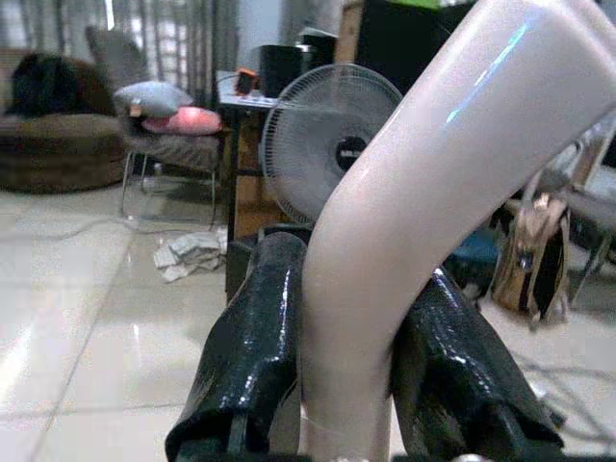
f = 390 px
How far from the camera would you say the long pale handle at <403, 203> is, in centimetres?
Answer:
6.1cm.
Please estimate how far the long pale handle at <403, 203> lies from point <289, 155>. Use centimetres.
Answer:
91.1cm.
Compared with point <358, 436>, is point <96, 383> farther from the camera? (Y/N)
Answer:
Y.
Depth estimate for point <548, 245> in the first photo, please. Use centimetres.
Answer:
130.2cm.
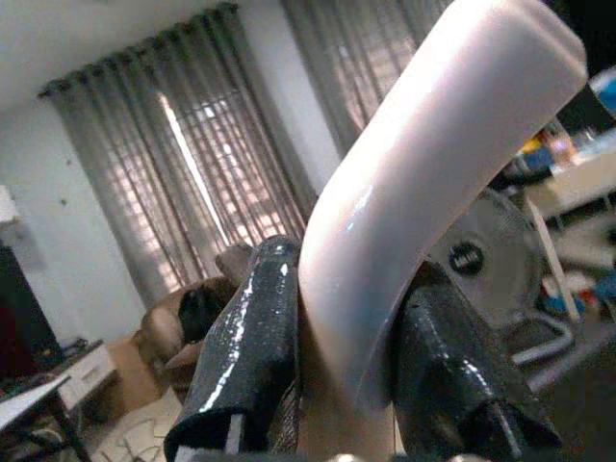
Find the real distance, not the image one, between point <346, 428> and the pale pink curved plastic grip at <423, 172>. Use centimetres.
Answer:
4.9cm.
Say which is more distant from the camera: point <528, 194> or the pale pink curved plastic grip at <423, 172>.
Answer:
Point <528, 194>.
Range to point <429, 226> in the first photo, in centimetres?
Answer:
6.1cm.
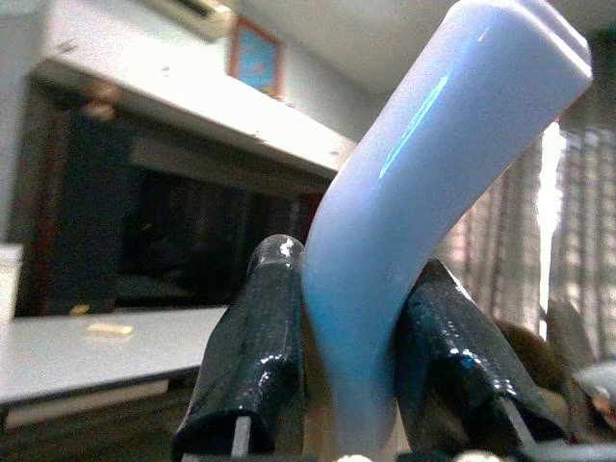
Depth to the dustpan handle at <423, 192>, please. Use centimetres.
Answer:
6.4cm.
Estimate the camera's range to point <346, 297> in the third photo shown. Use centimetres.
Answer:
6.9cm.
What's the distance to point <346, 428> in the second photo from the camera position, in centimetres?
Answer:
7.3cm.
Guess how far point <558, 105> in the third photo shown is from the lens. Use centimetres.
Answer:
6.4cm.
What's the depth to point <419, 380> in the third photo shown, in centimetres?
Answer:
6.2cm.
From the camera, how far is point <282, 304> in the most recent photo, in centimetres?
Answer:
6.6cm.
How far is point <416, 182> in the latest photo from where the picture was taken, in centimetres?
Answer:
6.4cm.
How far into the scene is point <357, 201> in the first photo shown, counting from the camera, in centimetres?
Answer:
6.4cm.
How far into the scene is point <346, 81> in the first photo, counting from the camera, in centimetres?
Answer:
93.9cm.
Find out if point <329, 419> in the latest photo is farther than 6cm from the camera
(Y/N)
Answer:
Y.
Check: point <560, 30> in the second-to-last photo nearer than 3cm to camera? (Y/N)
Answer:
N.
